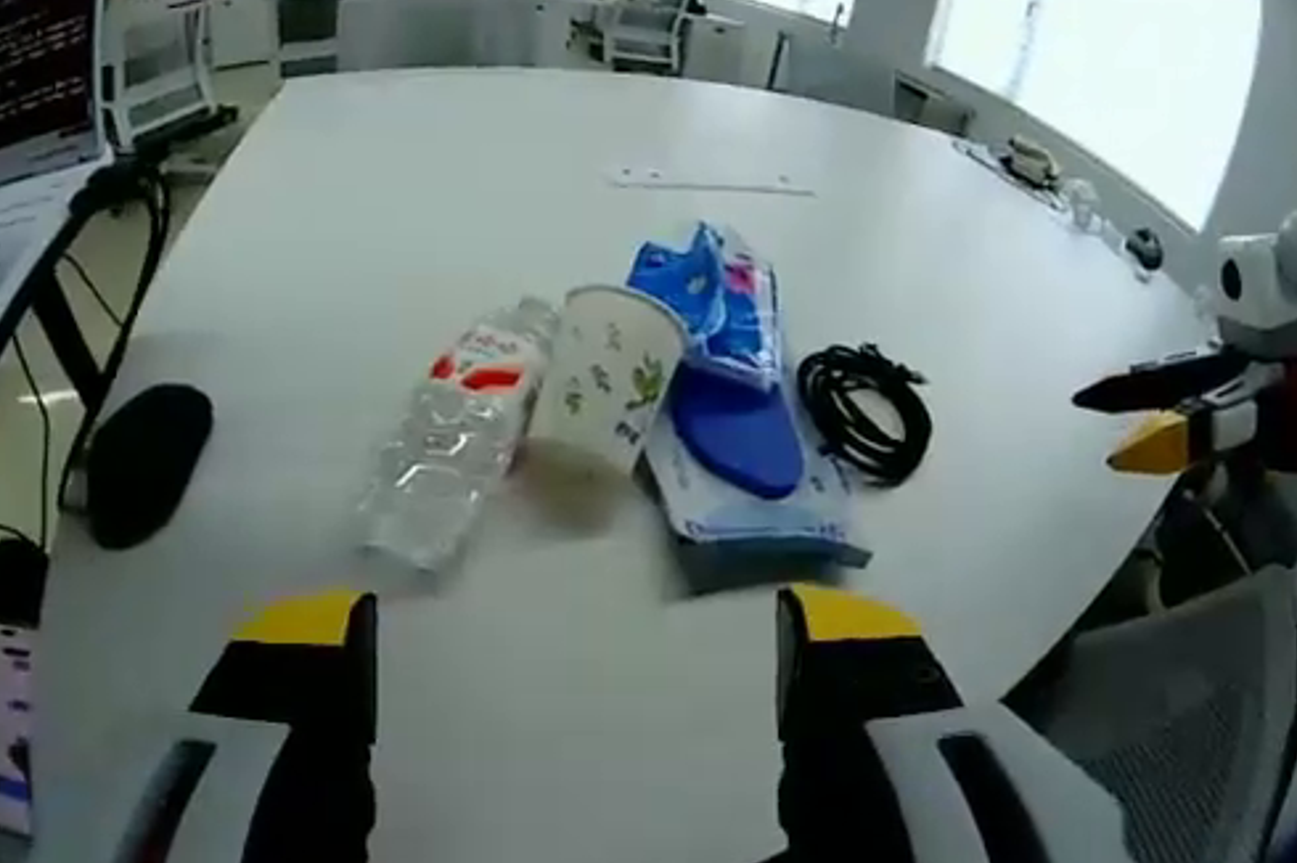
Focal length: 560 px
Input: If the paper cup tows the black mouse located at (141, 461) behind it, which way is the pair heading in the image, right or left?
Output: right
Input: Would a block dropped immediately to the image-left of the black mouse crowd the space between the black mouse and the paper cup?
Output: no
